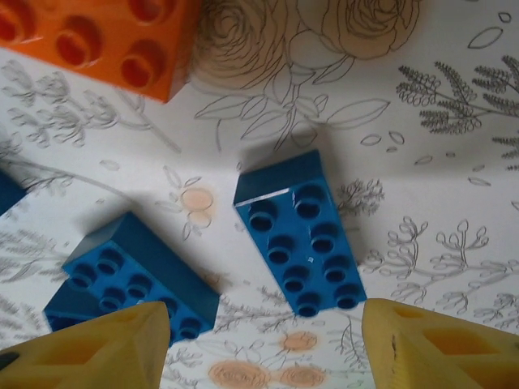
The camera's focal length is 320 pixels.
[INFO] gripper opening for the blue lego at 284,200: 30 millimetres
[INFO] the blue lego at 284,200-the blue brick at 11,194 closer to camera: The blue lego
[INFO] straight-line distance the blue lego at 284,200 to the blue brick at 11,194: 109 millimetres
